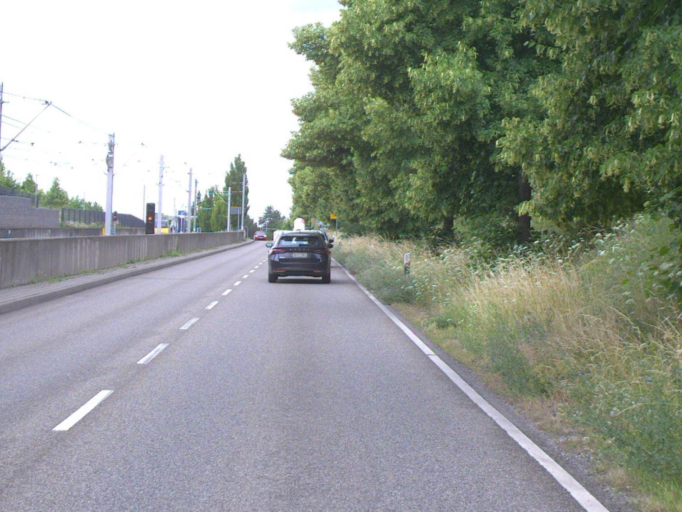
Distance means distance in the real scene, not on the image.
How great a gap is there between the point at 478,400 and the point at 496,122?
45.0 feet

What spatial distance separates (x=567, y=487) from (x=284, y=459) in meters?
2.03

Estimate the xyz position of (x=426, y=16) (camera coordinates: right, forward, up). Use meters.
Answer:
(1.51, 27.29, 4.20)

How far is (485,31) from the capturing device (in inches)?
1072

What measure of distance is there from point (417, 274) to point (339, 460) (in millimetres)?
23013

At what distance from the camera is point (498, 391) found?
591 inches

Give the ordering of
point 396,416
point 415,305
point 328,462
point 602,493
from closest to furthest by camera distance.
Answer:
point 602,493, point 328,462, point 396,416, point 415,305

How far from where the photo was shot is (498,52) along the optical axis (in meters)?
28.3

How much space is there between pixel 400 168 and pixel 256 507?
3406 cm

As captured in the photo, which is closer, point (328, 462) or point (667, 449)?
point (667, 449)

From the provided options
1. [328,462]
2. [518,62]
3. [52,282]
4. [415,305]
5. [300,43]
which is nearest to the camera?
[328,462]

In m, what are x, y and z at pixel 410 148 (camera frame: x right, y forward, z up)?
(1.87, 41.42, 2.87)

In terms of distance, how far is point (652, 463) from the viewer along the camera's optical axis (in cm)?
939

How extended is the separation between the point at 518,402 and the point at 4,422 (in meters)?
4.52

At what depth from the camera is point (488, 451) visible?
10861 millimetres

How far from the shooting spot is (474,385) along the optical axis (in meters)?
15.4

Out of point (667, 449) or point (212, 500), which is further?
point (667, 449)

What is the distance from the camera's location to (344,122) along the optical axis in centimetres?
4259

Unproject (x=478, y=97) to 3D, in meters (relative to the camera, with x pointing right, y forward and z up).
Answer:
(2.32, 26.04, 2.66)

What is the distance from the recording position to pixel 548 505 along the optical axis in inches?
344

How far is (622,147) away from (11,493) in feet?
27.7

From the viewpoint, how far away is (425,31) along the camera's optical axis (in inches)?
1088

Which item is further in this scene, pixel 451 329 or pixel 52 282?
pixel 52 282
